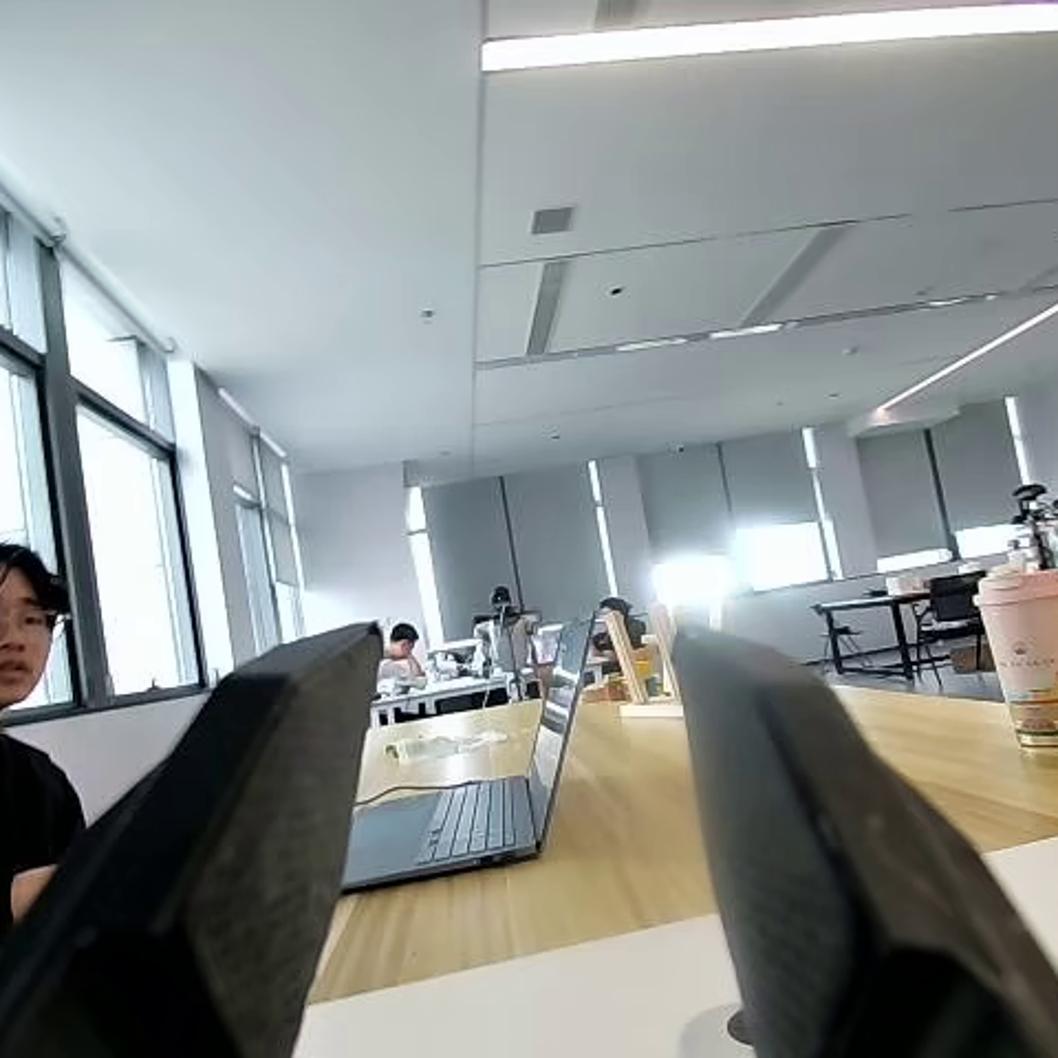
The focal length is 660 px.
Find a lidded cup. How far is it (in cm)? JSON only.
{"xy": [1039, 655], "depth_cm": 58.8}
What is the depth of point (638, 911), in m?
0.43
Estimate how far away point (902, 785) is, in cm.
6.0
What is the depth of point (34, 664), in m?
0.83
